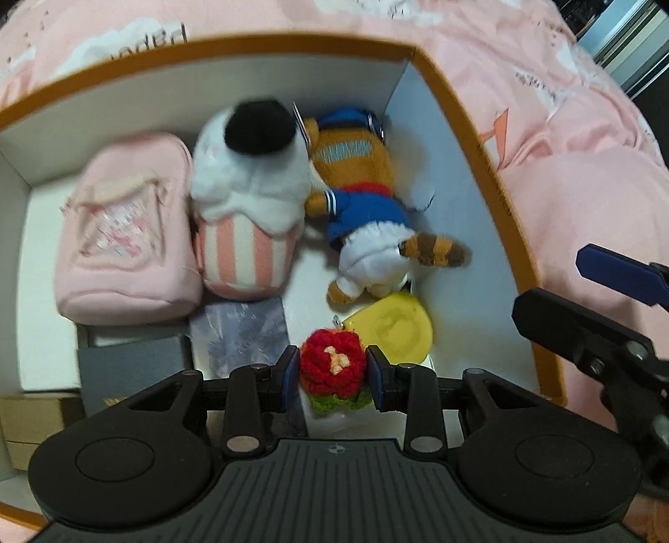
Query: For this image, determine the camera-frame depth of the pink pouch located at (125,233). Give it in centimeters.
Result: It's roughly 13cm from the lens.
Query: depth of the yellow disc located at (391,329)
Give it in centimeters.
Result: 19cm or so.
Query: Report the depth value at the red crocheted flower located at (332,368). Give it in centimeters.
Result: It's 13cm away.
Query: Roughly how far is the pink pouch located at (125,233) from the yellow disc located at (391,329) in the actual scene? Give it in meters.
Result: Just about 0.16m.
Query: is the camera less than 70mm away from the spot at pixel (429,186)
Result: no
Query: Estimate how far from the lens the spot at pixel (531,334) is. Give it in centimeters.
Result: 9cm.
